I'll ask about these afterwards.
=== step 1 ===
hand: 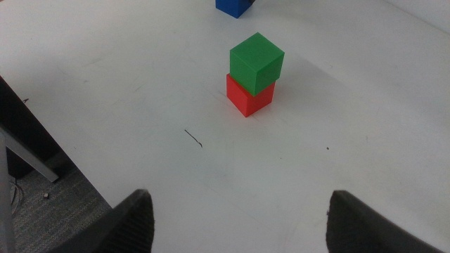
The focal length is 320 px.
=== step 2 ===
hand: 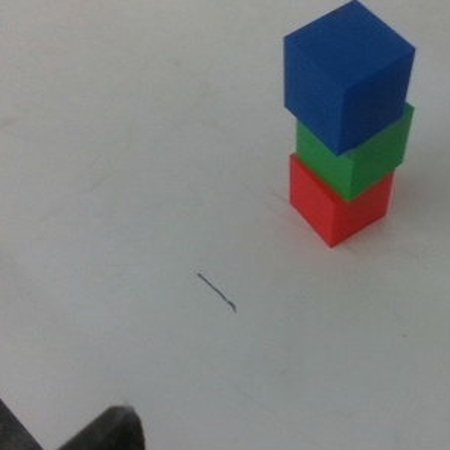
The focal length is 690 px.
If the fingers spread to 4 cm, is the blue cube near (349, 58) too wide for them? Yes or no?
Yes
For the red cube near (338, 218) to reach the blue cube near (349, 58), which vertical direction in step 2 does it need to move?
up
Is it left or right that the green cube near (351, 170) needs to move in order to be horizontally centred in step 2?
left
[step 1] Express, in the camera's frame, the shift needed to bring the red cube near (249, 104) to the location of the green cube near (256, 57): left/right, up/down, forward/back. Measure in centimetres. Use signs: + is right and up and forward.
+0.6, +5.6, -5.0
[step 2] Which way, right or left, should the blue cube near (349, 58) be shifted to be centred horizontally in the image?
left
